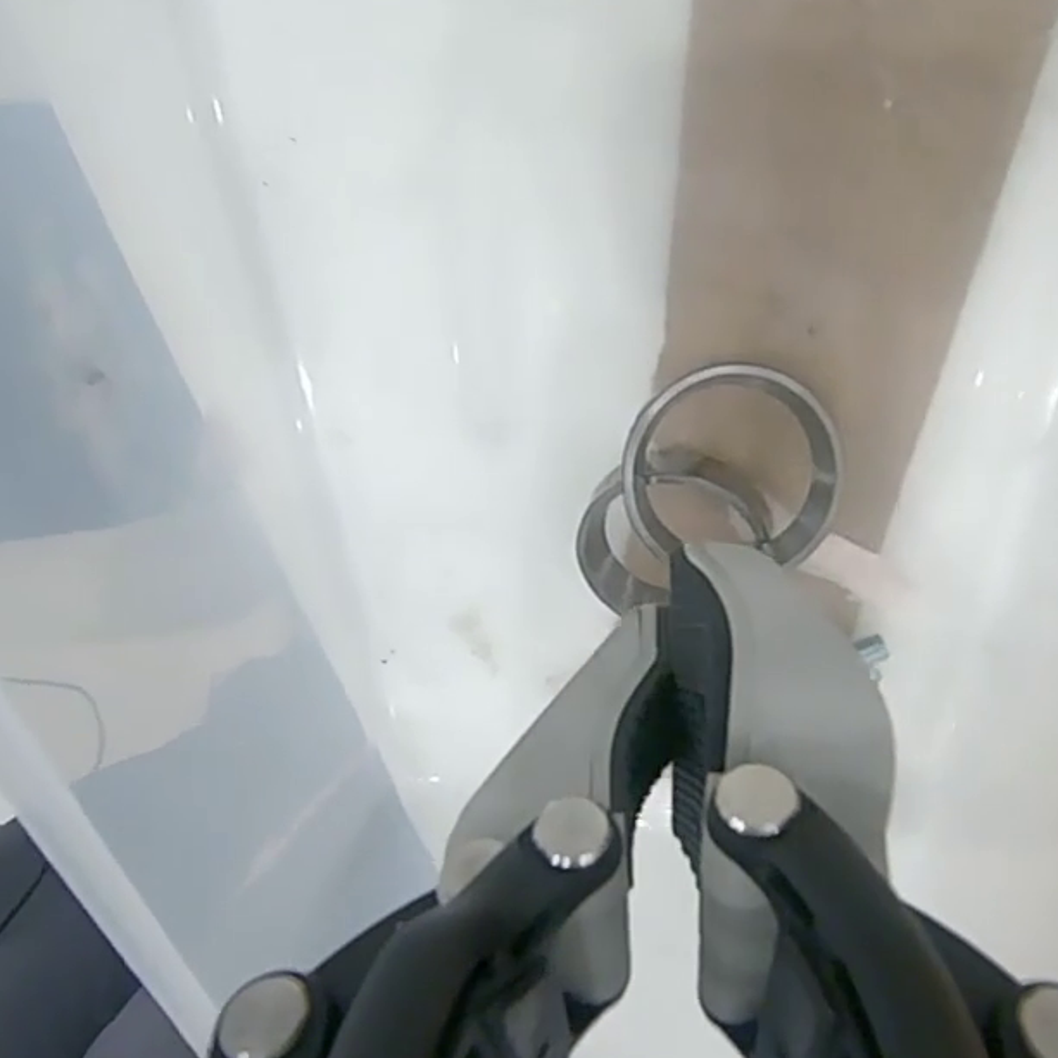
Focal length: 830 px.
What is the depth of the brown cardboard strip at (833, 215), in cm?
16.0
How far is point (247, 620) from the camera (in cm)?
24.3
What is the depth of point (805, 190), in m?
0.156
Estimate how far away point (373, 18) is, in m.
0.148
